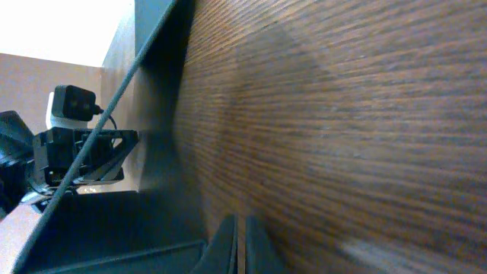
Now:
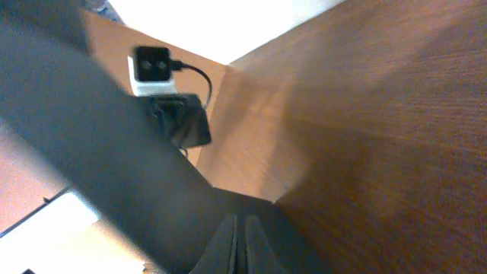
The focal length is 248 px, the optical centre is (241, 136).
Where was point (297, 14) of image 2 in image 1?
out of view
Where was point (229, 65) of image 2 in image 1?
[102, 66]
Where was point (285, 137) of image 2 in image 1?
[140, 114]
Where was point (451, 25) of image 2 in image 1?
out of view
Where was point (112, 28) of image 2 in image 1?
out of view
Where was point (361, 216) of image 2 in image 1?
[185, 158]
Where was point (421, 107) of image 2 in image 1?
[198, 28]
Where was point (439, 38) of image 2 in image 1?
out of view
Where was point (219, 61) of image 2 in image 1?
[92, 64]
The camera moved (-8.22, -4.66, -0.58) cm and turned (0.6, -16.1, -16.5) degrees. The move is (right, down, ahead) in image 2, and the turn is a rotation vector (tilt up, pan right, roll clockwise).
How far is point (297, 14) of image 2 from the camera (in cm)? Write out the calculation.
Same point in image 1: out of view, so can't triangulate
Estimated depth ≈ 36.8 cm
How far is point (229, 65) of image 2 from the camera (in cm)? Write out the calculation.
Same point in image 1: (102, 66)
Lens distortion: small
With the camera's turn undone = (102, 66) rotated by (-0.6, 16.1, 16.5) degrees = (204, 52)
Parallax in x = 204 − 229 = -25 px
Pixels from centre = 204 − 241 = -37 px
Depth = (focal length × move right − pixels from centre × move ahead) / parallax = (248 × (-8.22) − (-37) × (-0.58)) / (-25) = (-2038.56 − 21.46) / (-25) = -2060.02 / (-25) = 82.4 cm
